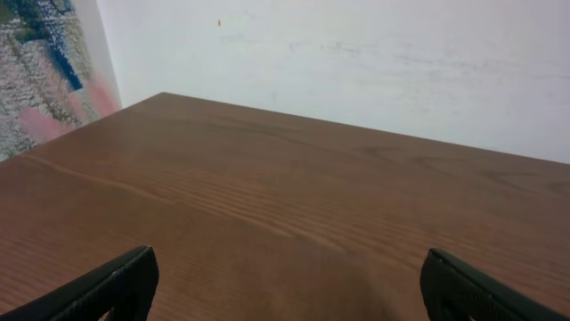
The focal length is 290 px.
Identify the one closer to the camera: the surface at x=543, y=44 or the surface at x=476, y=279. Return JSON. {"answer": "surface at x=476, y=279"}
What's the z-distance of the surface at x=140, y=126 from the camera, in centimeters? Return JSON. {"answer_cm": 56.4}
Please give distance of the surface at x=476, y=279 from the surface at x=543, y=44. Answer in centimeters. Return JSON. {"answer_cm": 60.7}
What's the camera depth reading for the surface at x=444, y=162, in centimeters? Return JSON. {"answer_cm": 49.9}
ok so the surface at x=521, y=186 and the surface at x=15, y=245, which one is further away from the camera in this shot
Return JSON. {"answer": "surface at x=521, y=186"}
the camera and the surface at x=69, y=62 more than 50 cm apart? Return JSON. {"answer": true}
